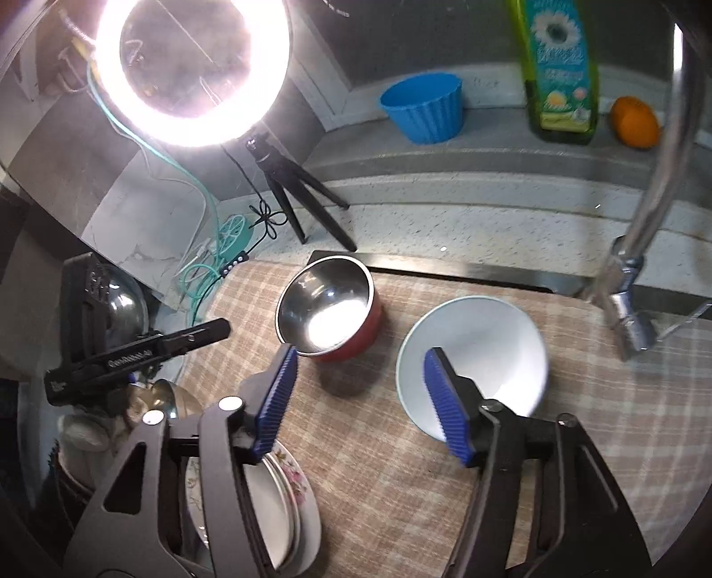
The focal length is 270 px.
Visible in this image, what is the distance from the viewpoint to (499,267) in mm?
283

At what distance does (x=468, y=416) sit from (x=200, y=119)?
0.360 meters

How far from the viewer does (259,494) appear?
23.0 cm

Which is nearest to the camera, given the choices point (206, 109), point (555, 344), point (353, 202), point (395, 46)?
point (555, 344)

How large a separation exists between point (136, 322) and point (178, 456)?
30.38 inches

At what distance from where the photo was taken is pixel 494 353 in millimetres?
191

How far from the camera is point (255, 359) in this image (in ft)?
1.121

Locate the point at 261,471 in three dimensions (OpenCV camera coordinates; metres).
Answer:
(-0.110, 0.218, 0.246)

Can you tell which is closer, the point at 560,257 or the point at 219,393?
the point at 560,257

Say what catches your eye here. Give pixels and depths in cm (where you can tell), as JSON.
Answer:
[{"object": "chrome tap", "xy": [658, 187]}, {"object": "green soap bottle", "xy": [559, 66]}, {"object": "blue ribbed cup", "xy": [423, 108], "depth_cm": 25.8}, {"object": "red-sided bowl", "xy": [329, 308], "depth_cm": 30.5}, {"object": "pale blue ceramic bowl", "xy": [476, 351], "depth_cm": 20.1}]

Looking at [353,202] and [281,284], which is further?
[353,202]

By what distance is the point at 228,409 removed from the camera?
72 mm

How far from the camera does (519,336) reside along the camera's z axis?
0.172 meters

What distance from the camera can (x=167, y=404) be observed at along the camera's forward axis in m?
0.274

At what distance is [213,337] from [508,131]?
39.3cm

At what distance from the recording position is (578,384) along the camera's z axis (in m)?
0.165

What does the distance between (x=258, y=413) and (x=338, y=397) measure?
205 mm

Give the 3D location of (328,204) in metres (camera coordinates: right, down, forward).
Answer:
(-0.053, -0.138, 0.481)
